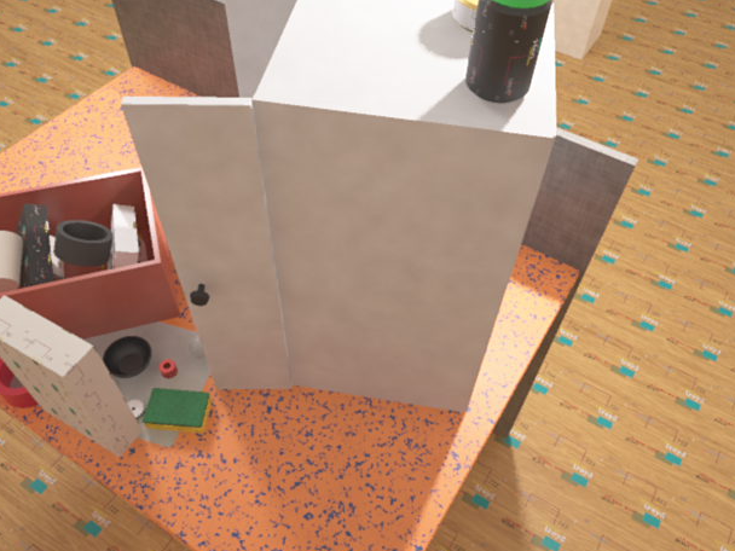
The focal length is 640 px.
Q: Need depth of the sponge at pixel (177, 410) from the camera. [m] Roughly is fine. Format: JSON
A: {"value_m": 1.12}
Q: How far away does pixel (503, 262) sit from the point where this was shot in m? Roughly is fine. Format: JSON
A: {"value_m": 0.83}
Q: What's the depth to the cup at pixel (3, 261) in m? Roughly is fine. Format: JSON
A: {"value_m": 1.13}
